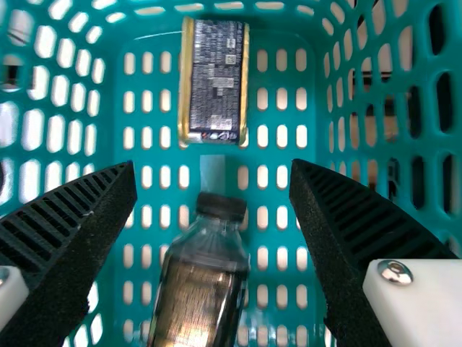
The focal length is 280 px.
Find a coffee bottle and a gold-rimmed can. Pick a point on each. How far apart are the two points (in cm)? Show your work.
Coffee bottle: pixel (202, 281), depth ≈ 19.4 cm
Gold-rimmed can: pixel (215, 79), depth ≈ 21.9 cm
Gap in the image plane ≈ 14.7 cm
Depth gap = 21.9 − 19.4 = 2.5 cm
Total distance = √(gap in the image plane² + depth gap²) = √(14.7² + 2.5²) = 14.9 cm
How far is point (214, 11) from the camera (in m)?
0.226
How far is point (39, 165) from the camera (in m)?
0.196
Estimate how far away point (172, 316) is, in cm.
19.4
